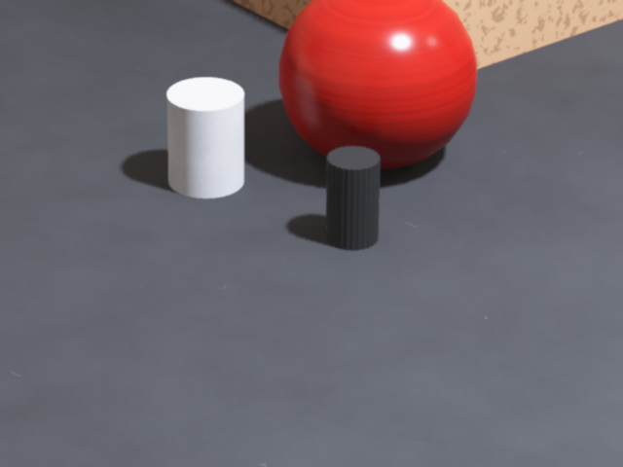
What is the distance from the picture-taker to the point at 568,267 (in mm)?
868

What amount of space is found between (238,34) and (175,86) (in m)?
0.126

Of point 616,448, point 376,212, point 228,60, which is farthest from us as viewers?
point 228,60

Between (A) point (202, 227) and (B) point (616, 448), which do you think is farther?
(A) point (202, 227)

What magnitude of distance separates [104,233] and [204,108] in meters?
0.055

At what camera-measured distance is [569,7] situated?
102.6 cm

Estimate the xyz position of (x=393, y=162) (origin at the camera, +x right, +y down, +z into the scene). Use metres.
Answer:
(0.028, -0.024, 0.912)

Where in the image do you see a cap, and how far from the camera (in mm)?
[352,197], 867 mm

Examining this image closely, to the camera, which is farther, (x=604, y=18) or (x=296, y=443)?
(x=604, y=18)

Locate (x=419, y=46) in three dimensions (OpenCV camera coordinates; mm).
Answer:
(36, -64, 893)

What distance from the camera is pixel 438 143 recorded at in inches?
35.90

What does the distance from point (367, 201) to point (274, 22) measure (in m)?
0.190

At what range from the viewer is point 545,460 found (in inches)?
30.13

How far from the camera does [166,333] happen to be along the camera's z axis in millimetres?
827

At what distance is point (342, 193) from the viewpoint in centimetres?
86.7

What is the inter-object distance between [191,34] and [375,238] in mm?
184

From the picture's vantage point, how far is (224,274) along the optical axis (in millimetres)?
861

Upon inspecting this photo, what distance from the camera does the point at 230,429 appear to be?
2.554ft
